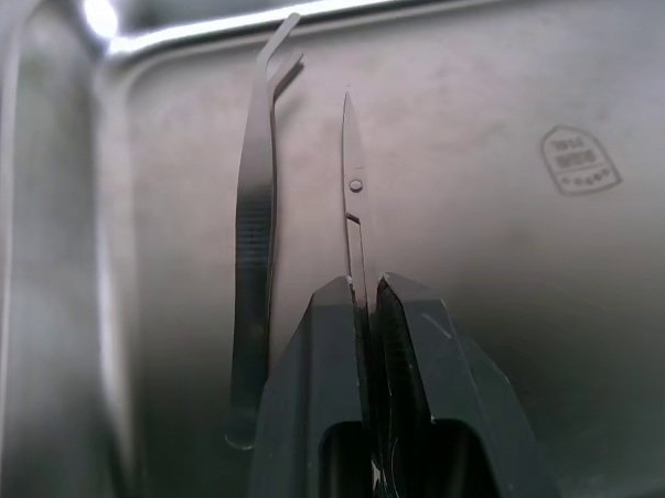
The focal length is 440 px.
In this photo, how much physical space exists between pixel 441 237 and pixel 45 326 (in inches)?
3.78

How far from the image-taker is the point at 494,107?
134 mm

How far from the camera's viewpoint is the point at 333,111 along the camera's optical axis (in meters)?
0.13

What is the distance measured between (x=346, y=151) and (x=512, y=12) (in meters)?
0.08

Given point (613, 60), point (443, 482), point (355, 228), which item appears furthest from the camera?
point (613, 60)

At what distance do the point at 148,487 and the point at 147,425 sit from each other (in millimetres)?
12

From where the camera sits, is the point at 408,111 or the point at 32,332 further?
the point at 408,111

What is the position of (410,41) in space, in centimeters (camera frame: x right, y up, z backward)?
(2.6, 6.8, -14.2)

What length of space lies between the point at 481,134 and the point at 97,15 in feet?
0.39

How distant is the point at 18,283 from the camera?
0.297ft

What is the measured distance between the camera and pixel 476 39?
5.64 inches

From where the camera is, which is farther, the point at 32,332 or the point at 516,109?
the point at 516,109

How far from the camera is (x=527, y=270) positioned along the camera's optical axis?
0.11 m

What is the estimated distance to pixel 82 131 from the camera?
0.12 metres

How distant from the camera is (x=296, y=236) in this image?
4.41 inches

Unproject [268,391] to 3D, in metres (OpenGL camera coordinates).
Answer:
(-0.010, -0.021, -0.065)

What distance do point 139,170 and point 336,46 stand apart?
0.07 metres

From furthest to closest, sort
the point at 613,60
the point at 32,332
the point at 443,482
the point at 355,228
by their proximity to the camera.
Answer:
the point at 613,60 → the point at 355,228 → the point at 32,332 → the point at 443,482

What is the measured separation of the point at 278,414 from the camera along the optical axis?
61 mm

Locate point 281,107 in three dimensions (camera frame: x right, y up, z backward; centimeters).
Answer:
(-1.5, 4.2, -12.9)

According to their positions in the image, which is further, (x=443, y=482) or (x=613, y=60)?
(x=613, y=60)

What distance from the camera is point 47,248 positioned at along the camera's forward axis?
0.10m

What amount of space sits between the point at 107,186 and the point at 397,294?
0.09 metres
